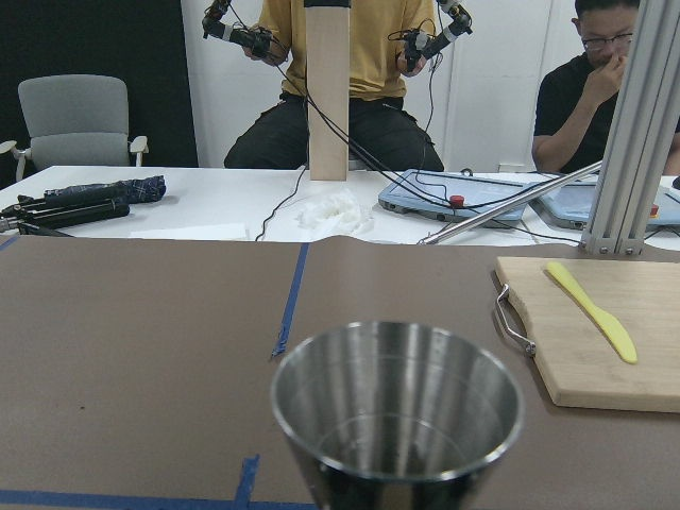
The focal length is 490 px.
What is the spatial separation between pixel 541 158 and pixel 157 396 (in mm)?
1544

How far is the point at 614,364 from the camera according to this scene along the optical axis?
1.349 feet

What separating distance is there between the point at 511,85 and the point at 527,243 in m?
1.72

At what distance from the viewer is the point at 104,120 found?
2.20 m

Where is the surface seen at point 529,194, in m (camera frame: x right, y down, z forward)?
(0.386, -0.128, 1.009)

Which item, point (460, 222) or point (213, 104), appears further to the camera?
point (213, 104)

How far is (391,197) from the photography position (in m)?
1.05

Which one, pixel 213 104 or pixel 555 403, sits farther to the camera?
pixel 213 104

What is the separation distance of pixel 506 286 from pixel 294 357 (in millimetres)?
368

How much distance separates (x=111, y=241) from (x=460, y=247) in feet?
1.55

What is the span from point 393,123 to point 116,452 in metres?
1.29

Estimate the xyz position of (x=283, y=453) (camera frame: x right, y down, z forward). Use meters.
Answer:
(-0.041, 0.139, 0.350)

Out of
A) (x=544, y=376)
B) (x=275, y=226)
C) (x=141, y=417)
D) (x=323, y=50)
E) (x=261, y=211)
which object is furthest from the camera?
(x=323, y=50)

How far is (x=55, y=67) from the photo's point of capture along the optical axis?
7.109 ft

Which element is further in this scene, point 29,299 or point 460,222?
point 460,222

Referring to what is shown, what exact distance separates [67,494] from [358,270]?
1.213ft

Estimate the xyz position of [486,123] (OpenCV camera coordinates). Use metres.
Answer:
(0.720, -0.664, 2.448)

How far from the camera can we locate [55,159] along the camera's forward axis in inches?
85.40

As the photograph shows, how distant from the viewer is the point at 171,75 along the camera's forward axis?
2.21 meters

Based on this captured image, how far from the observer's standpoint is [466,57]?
231.9cm

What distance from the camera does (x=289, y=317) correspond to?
1.664 feet

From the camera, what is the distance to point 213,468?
1.111 feet

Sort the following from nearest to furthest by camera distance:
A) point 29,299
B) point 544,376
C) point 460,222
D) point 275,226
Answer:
point 544,376 < point 29,299 < point 460,222 < point 275,226
